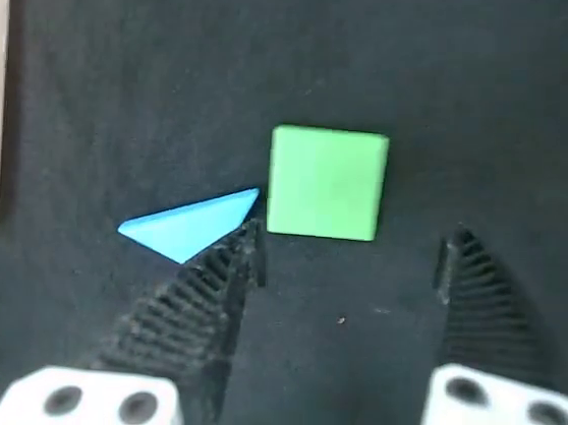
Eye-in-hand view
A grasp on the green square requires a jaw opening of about 37 millimetres.
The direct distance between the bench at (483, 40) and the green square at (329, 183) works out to 67 millimetres.
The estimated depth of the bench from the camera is 147 millimetres.
